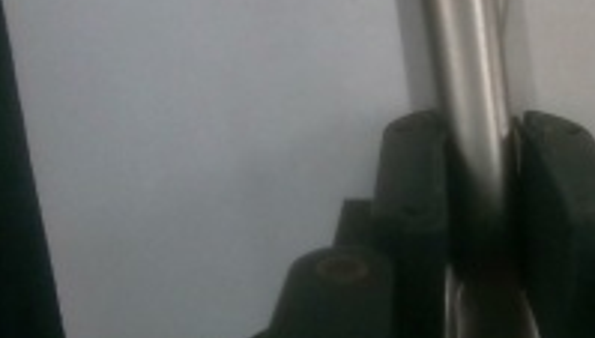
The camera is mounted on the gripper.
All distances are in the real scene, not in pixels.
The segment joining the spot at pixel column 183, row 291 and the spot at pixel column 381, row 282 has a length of 6 centimeters.
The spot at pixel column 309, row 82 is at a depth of 11 centimeters.
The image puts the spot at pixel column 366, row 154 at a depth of 11 centimeters.
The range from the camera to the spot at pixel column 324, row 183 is 11 centimeters.
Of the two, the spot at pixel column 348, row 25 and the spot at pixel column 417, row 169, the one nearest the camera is the spot at pixel column 417, row 169.
